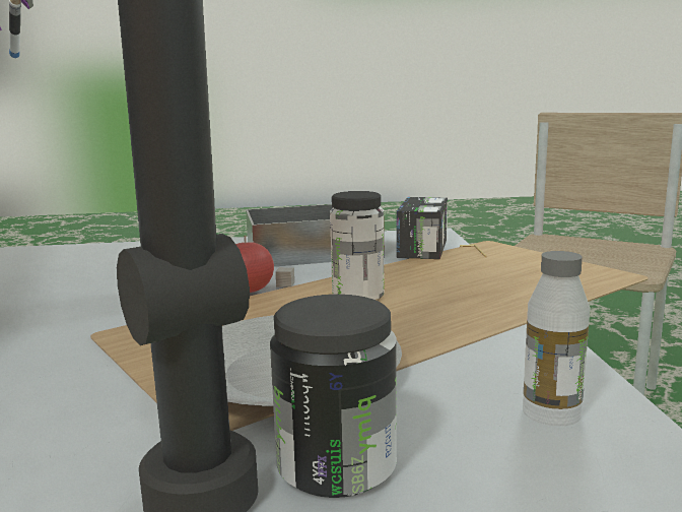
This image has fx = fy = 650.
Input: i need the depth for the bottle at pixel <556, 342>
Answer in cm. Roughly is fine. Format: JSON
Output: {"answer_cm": 50}
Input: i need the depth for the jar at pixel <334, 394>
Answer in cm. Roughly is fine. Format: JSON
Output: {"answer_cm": 41}
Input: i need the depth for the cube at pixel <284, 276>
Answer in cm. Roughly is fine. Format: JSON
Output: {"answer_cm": 88}
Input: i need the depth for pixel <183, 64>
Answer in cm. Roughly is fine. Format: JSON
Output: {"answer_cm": 34}
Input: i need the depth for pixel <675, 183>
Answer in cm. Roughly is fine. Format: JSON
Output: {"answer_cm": 188}
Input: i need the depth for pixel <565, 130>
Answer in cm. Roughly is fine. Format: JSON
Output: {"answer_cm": 201}
